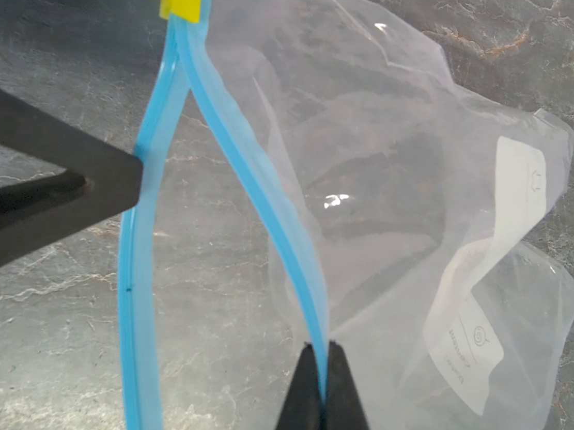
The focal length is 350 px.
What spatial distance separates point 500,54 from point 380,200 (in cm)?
21.0

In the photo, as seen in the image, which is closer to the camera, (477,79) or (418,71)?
(418,71)

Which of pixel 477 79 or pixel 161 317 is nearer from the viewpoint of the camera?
pixel 161 317

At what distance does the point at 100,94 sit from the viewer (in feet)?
0.797

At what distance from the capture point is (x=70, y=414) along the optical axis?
247mm

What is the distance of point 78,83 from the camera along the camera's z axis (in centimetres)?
24.0

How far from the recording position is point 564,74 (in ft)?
1.173

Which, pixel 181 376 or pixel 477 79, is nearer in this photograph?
pixel 181 376

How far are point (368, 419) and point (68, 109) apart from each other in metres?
0.309

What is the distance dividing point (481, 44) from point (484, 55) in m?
0.011

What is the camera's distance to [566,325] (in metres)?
0.359

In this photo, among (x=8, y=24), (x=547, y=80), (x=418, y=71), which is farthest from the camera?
(x=547, y=80)

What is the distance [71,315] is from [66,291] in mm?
15

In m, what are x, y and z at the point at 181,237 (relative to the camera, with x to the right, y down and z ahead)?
(-0.073, 0.013, 0.260)

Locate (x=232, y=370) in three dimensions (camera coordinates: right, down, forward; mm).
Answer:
(-37, 103, 272)

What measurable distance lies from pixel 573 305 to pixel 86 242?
46.2 centimetres

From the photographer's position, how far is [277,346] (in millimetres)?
279

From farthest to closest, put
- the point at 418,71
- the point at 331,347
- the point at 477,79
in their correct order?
the point at 477,79 → the point at 418,71 → the point at 331,347

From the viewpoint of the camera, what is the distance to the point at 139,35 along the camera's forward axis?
247 millimetres

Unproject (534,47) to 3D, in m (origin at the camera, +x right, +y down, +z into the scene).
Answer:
(0.277, -0.174, 0.344)

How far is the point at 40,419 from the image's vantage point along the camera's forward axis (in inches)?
9.61

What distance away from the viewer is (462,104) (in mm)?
317

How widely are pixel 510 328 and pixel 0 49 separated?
461mm
